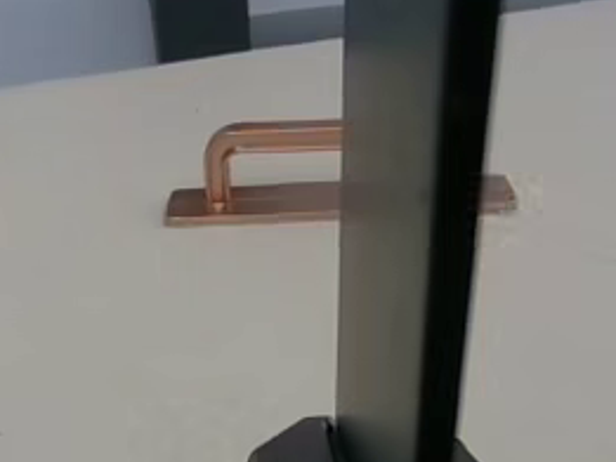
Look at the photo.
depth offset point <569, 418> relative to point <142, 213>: -5.1 in
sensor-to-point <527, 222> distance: 13.7 in
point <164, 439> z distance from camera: 9.4 in
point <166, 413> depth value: 9.8 in
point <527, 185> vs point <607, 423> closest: Point <607, 423>
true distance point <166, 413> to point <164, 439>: 0.4 in
